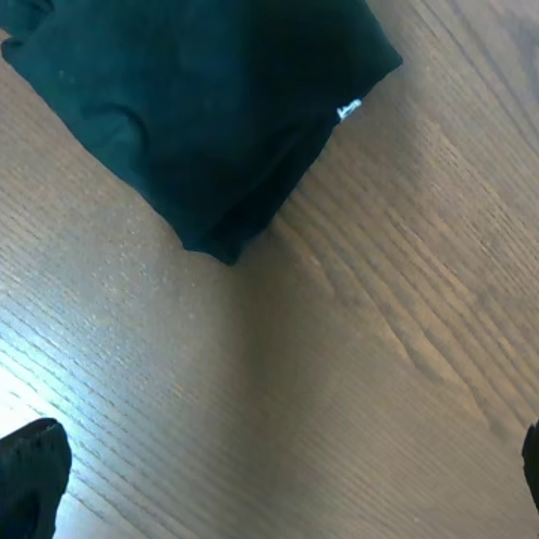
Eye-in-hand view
I want to know the distance between the gripper fingertips and the black cloth at (196,89). (in inches) Digits only.
Answer:
8.2
